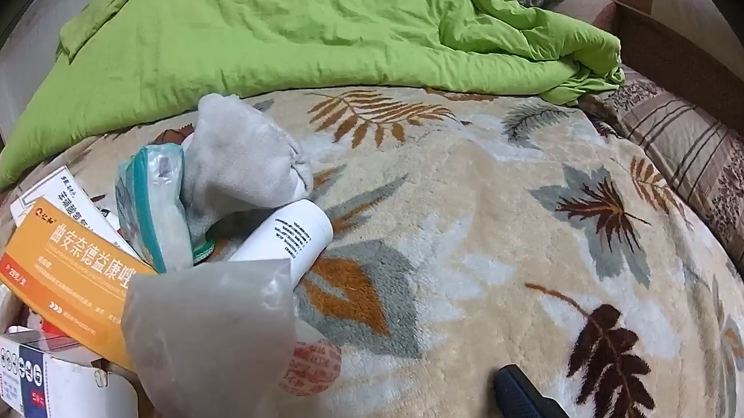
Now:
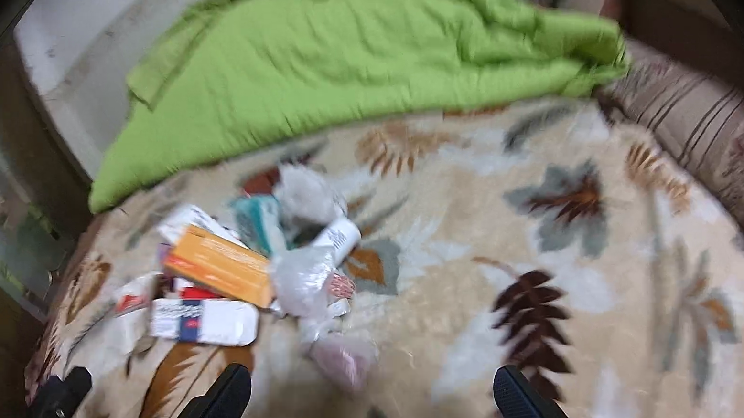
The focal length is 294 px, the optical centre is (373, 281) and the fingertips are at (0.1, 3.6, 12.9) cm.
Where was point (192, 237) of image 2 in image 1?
[38, 222]
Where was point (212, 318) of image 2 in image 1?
[59, 396]
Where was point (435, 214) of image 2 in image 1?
[460, 208]
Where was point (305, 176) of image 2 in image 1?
[242, 110]
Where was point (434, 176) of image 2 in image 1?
[443, 152]
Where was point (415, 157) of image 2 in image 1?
[404, 125]
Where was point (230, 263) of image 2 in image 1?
[87, 278]
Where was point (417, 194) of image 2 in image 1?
[421, 174]
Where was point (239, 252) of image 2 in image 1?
[106, 255]
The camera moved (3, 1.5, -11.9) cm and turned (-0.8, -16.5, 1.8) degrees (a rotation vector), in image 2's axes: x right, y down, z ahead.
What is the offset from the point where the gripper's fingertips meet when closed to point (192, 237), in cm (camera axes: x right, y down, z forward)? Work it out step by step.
Match in image 1: (38, 222)
Lens distortion: too large to triangulate
Estimated depth ~ 22.0 cm
Right of the camera ~ -15.7 cm
Down from the camera ~ -3.8 cm
From the fingertips = (right, down, depth) - fingertips = (-15.7, -3.8, 22.0) - (0.1, 3.6, 12.9) = (-15.8, -7.4, 9.1) cm
Between the fingers? no
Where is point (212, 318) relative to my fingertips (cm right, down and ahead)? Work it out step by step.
Match in image 1: (59, 396)
Lens distortion: too large to triangulate
Estimated depth ~ 20.2 cm
Right of the camera ~ -12.4 cm
Down from the camera ~ 2.9 cm
From the fingertips = (right, down, depth) - fingertips = (-12.4, 2.9, 20.2) - (0.1, 3.6, 12.9) = (-12.5, -0.7, 7.3) cm
Between the fingers? no
